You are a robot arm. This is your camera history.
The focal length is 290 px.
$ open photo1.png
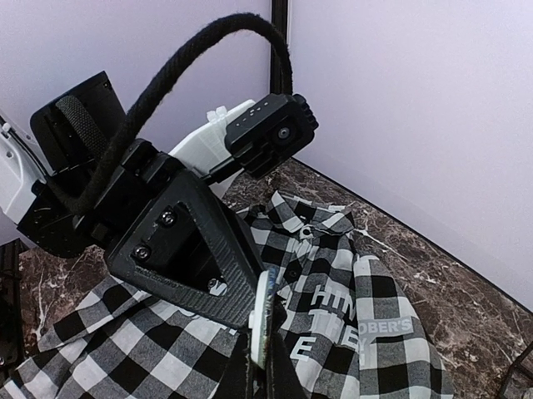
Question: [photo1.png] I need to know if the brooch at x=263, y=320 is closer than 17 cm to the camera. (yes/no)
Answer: yes

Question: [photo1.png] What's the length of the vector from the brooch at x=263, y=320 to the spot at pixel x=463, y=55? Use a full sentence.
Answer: A string stretched from the brooch at x=263, y=320 to the spot at pixel x=463, y=55 would measure 51.6 cm.

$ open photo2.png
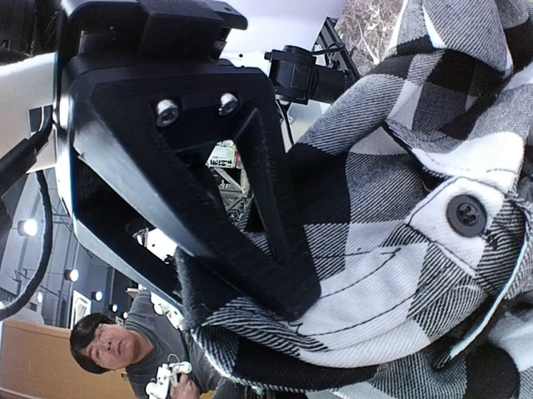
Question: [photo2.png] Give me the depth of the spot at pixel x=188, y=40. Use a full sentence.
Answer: The spot at pixel x=188, y=40 is at a depth of 8.3 cm.

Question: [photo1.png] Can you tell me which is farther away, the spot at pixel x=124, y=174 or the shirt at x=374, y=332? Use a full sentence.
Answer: When the spot at pixel x=124, y=174 and the shirt at x=374, y=332 are compared by camera distance, the farther is the shirt at x=374, y=332.

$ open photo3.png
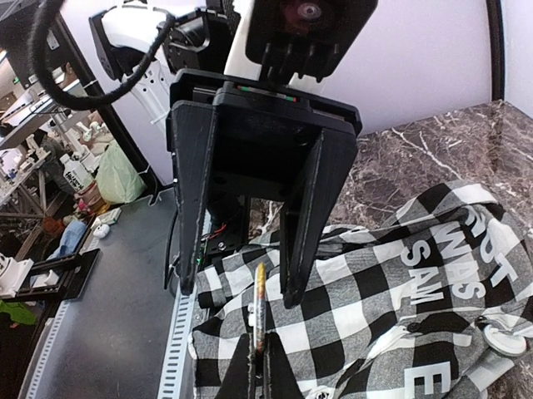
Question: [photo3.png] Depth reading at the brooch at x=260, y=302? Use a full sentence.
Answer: The range from the camera to the brooch at x=260, y=302 is 9.0 cm.

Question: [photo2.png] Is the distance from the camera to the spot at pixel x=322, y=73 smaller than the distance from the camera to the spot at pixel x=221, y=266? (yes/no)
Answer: no

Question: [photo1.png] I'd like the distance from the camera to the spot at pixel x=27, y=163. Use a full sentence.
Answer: The image puts the spot at pixel x=27, y=163 at a depth of 17.8 cm.

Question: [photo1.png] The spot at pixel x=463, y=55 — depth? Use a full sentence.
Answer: Along the camera's viewing axis, the spot at pixel x=463, y=55 is 34.8 cm out.

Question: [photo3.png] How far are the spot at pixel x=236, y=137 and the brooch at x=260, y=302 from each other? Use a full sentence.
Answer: The spot at pixel x=236, y=137 and the brooch at x=260, y=302 sit about 8.2 cm from each other.

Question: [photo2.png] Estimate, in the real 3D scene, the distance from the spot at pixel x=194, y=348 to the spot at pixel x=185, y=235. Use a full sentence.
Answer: The actual distance between the spot at pixel x=194, y=348 and the spot at pixel x=185, y=235 is close to 103.3 cm.

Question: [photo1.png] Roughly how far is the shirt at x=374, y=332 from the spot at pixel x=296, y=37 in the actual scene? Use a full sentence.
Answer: The segment joining the shirt at x=374, y=332 and the spot at pixel x=296, y=37 has a length of 65.8 cm.

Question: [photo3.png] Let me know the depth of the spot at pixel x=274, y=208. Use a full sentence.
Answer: As far as I can tell, the spot at pixel x=274, y=208 is 54.6 cm from the camera.

